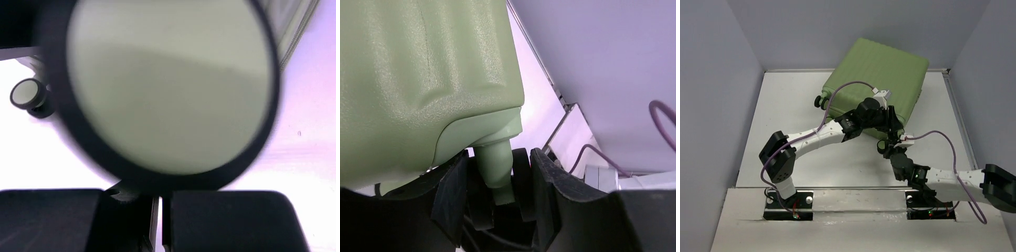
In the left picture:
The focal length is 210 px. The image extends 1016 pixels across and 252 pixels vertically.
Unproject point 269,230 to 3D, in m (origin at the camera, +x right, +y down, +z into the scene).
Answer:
(0.016, 0.016, 0.031)

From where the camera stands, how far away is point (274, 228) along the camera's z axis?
31 millimetres

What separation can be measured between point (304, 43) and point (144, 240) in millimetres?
331

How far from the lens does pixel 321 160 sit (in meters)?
0.211

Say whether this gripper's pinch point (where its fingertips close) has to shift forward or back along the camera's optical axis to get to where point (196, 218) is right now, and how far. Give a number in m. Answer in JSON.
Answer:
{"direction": "back", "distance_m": 0.116}

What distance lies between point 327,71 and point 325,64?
0.012 metres

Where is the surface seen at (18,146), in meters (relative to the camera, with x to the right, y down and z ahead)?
(-0.245, 0.038, 0.351)

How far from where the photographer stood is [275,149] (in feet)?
0.750

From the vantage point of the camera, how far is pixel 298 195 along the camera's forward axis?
0.201 m

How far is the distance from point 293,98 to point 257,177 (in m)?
0.110

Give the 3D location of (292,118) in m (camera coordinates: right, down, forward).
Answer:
(0.146, -0.007, 0.243)

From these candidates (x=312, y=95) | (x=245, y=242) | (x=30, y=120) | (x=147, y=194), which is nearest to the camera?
(x=245, y=242)

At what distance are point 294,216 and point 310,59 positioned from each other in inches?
12.28

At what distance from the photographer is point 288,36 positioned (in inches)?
11.07

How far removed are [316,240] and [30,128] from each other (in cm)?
41.5

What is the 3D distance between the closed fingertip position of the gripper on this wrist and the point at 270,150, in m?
0.144

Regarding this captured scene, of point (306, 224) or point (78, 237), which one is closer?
point (78, 237)

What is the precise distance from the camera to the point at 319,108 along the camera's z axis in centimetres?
24.0

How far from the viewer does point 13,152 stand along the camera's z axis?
0.349 metres

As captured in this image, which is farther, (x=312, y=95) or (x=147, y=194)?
(x=312, y=95)

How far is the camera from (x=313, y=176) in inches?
8.10

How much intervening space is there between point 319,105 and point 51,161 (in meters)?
0.364

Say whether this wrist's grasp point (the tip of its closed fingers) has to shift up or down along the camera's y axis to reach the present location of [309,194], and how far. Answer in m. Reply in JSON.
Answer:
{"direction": "down", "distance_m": 0.048}

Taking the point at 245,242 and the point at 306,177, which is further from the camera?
the point at 306,177

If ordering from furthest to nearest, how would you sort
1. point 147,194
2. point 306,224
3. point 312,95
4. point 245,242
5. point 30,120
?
1. point 30,120
2. point 312,95
3. point 306,224
4. point 147,194
5. point 245,242

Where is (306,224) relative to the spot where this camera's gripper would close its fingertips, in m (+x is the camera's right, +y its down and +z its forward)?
(0.131, 0.072, 0.039)

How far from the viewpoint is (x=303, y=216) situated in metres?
0.191
